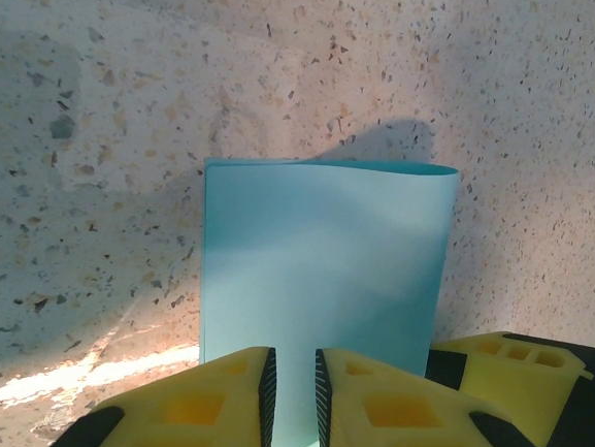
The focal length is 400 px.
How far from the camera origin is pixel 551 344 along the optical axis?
0.551 ft

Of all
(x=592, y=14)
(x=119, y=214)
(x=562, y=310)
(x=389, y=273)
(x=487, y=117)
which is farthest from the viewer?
(x=562, y=310)

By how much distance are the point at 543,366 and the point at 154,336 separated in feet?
0.472

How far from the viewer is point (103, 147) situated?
0.288 feet

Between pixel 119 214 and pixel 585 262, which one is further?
pixel 585 262

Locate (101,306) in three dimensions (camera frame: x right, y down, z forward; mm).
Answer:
(-48, 20, 97)

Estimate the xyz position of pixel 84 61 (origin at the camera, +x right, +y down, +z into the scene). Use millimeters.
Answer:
(-44, -34, 82)

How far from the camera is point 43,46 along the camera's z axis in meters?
0.077

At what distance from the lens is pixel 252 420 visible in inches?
2.55

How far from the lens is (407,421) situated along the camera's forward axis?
72mm

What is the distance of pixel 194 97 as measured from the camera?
97 mm

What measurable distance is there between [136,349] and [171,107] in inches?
2.46

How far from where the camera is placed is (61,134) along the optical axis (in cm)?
8.3

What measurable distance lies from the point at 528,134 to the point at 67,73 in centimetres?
19.3

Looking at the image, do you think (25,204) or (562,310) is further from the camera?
(562,310)

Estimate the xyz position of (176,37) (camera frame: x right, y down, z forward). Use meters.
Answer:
(-0.028, -0.043, 0.091)

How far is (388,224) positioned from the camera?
0.137 metres

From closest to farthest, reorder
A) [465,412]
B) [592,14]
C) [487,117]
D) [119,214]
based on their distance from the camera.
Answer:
[465,412] → [119,214] → [487,117] → [592,14]

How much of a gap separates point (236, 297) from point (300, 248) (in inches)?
0.98

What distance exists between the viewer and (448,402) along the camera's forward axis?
0.067 meters

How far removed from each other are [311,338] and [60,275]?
8.2 centimetres

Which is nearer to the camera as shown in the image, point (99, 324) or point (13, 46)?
point (13, 46)

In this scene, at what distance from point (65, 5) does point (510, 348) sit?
19.0 cm
